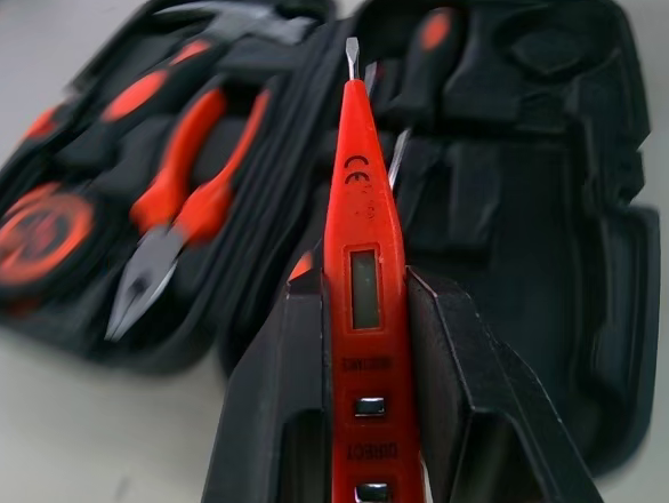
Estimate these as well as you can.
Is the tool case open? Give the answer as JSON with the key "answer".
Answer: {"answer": "yes"}
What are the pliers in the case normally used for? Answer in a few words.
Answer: Gripping and bending things
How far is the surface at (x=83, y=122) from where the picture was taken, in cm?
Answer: 24.0 centimeters
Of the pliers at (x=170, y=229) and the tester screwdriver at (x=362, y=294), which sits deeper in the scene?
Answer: The pliers
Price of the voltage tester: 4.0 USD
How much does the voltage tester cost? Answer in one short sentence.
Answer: The voltage tester costs 4.0 USD.
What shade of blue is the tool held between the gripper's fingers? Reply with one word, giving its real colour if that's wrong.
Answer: Red
